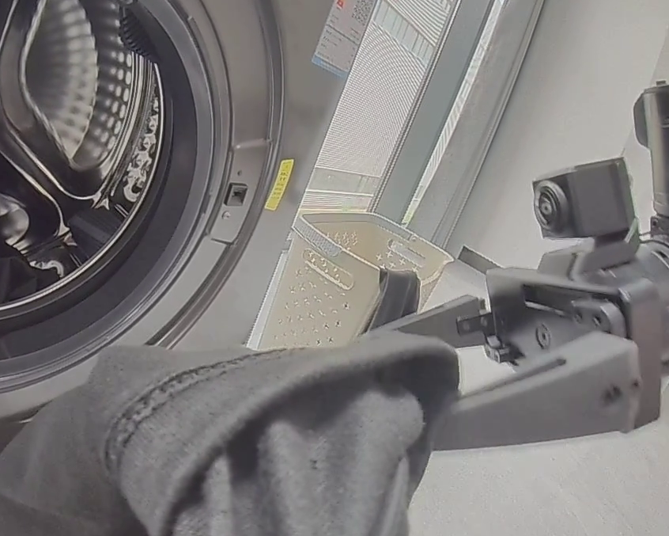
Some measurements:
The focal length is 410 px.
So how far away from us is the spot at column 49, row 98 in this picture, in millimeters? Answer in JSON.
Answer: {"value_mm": 414}
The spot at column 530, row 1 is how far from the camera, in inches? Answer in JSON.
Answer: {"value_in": 72.0}
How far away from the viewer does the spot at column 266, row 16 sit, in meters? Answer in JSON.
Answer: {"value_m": 0.281}
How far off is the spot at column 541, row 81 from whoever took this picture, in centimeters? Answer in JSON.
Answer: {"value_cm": 199.9}
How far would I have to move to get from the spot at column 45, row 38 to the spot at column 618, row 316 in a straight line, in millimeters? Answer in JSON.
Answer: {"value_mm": 576}
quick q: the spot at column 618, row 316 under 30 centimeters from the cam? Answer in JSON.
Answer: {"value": true}
